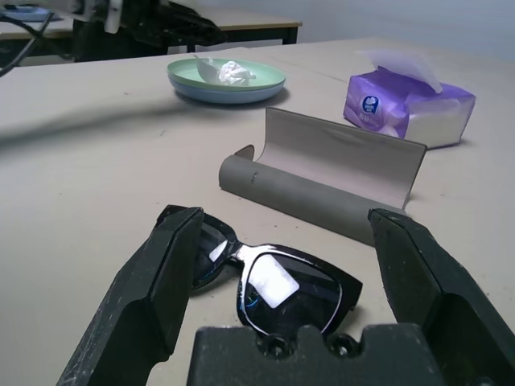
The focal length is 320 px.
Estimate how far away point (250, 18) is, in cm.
139.9
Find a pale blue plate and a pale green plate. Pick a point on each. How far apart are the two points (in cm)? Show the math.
Pale blue plate: at (199, 94), depth ≈ 44.8 cm
Pale green plate: at (269, 74), depth ≈ 54.3 cm
Gap in the image plane ≈ 12.2 cm
Depth gap = 54.3 − 44.8 = 9.5 cm
Straight-line distance = √(gap in the image plane² + depth gap²) = √(12.2² + 9.5²) = 15.5 cm
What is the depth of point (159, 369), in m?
0.148
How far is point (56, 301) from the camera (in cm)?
17.4
